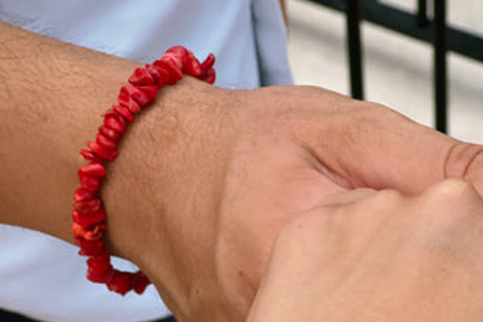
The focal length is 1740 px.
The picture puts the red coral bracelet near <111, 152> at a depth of 47.6 cm.
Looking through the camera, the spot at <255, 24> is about 58.8 cm away.
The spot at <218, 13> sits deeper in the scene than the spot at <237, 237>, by 9.8 cm.
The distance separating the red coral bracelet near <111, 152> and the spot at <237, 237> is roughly 4.3 cm.
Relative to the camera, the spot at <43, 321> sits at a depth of 56.9 cm.
